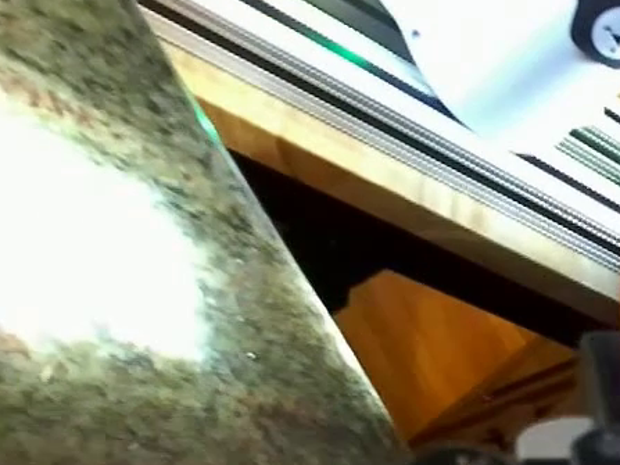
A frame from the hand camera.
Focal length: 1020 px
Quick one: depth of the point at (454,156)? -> 0.598 m
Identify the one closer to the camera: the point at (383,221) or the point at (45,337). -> the point at (45,337)
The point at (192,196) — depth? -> 0.367 m
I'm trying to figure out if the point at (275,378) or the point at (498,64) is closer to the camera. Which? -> the point at (275,378)
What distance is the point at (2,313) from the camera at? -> 0.313 m
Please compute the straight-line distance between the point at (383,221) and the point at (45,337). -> 0.325 m
